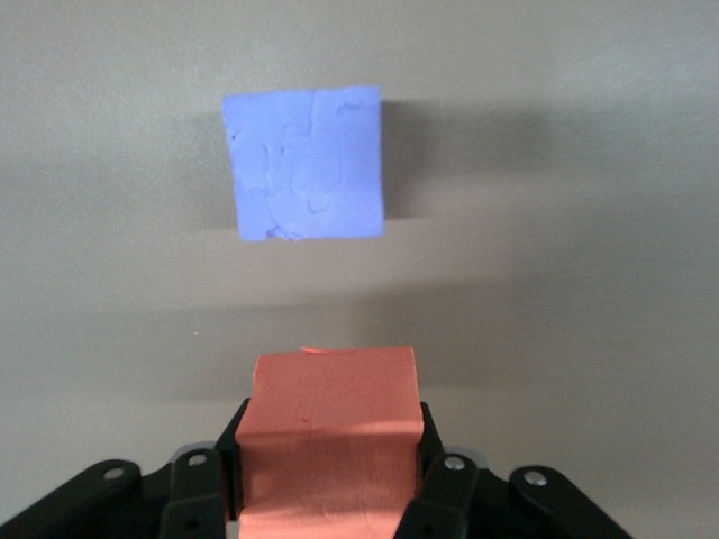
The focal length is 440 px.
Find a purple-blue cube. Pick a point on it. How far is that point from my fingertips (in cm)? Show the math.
Where the fingertips would meet: at (335, 438), depth ≈ 16.4 cm
Purple-blue cube: at (306, 154), depth ≈ 16.8 cm
Forward = object depth - fingertip depth = 16.8 - 16.4 = 0.4 cm
Right of the fingertips ≈ -1.2 cm
Down from the fingertips ≈ -10.8 cm
Straight-line distance = √(forward² + right² + down²) = √(0.4² + (-1.2)² + (-10.8)²) = 10.9 cm
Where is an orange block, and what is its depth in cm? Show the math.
Pixel: (328, 437)
Edges: (238, 442), (417, 442)
Apparent size = 417 - 238 = 179 px
Actual size ≈ 5.2 cm
Depth = focal length × actual size / apparent size = 440 × 5.2 / 179 = 12.8 cm
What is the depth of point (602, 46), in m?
0.205
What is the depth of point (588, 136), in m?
0.219
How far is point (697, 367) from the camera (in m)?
0.258
